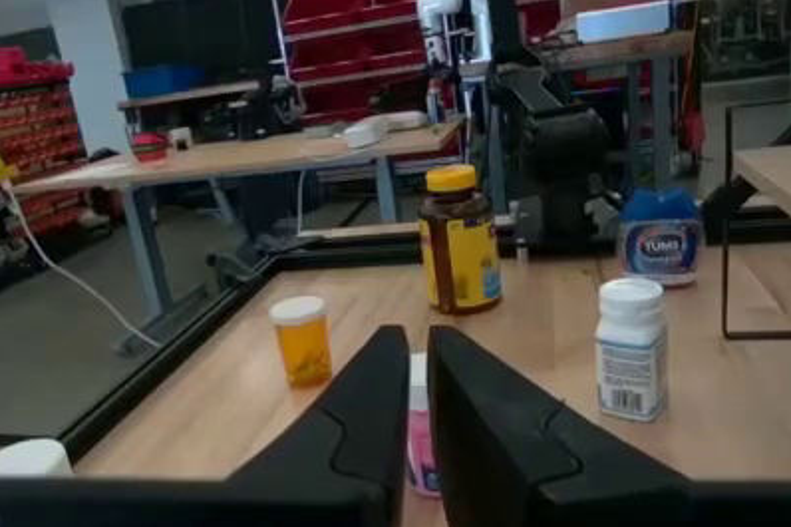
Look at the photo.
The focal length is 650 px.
(1) If someone blew on the small white bottle at x=631, y=299 from the side facing away from the middle of the photo, which way would it drift in the image, left or right?
Solution: left
(2) Which side of the small white bottle at x=631, y=299, left or right as the camera sees it, would you poke so that it slides closer to the white cap at x=295, y=311?
Solution: right
(3) From the camera's view, which side of the white cap at x=295, y=311, right or left, is farther from the gripper?
Solution: left
